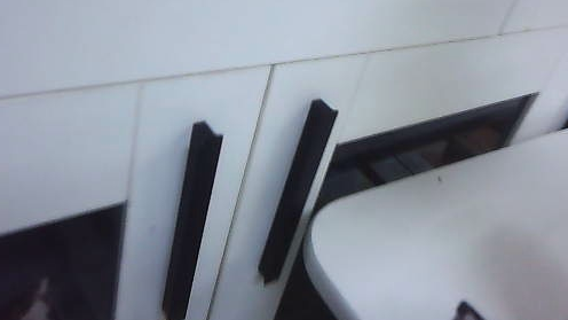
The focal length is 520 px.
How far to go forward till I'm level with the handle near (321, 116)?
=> 197 millimeters in the pointing direction.
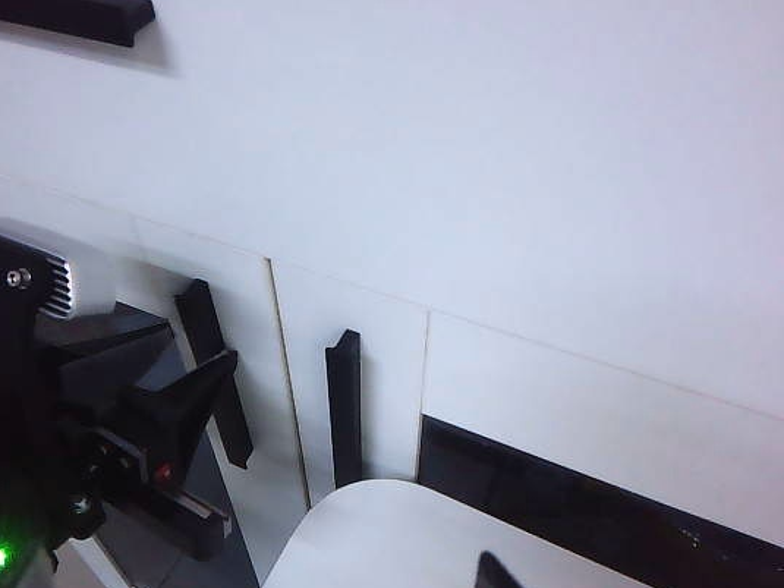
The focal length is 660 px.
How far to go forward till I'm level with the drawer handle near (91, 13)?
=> 160 millimeters in the pointing direction.
